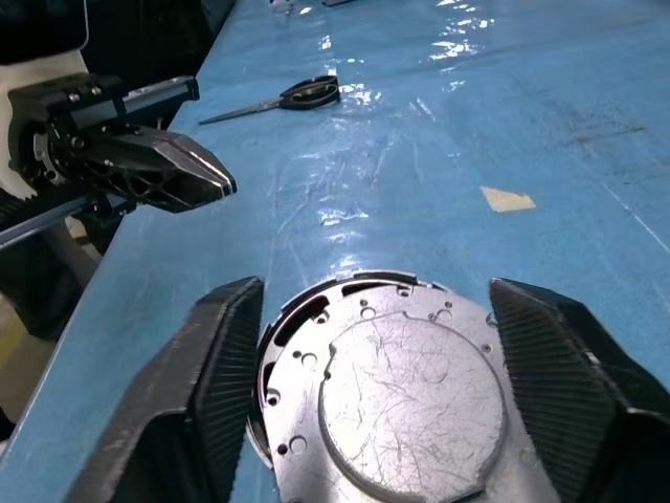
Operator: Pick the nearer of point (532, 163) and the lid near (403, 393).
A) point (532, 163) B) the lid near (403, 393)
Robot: B) the lid near (403, 393)
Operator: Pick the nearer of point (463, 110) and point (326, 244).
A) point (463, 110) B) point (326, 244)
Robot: B) point (326, 244)
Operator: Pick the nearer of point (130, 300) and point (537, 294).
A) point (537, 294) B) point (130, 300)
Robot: A) point (537, 294)
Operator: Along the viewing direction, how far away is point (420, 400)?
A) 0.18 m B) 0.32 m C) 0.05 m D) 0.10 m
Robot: D) 0.10 m
